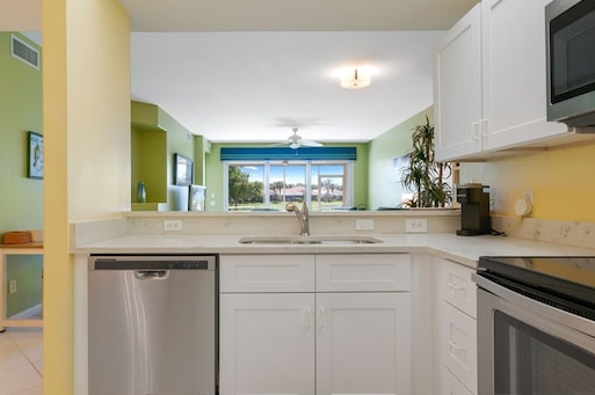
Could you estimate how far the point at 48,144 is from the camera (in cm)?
170

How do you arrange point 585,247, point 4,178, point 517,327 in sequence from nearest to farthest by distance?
point 517,327 → point 585,247 → point 4,178

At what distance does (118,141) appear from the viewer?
2.27 meters

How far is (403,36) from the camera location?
3.30 metres

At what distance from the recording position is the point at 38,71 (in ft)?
12.0

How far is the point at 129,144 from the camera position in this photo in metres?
2.41

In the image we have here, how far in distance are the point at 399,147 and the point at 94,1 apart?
231 inches

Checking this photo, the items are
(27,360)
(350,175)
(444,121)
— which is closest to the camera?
(444,121)

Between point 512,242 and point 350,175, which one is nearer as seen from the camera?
point 512,242

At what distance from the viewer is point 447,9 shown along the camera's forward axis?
2310 mm

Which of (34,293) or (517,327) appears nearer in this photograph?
(517,327)

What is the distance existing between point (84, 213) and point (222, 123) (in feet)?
17.3

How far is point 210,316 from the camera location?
1711mm

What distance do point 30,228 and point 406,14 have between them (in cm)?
370

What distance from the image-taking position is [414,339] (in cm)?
174

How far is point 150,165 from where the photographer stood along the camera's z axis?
19.9ft

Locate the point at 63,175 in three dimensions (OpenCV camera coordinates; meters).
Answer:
(-1.07, -0.10, 1.69)

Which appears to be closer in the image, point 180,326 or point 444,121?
point 180,326

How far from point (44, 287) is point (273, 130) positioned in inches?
242

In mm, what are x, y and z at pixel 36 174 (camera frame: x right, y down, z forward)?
(-2513, -220, 3563)

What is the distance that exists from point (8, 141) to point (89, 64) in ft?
6.50

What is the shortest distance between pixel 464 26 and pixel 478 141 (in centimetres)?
59

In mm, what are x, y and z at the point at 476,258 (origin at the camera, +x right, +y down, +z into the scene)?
(638, 221, 1344)
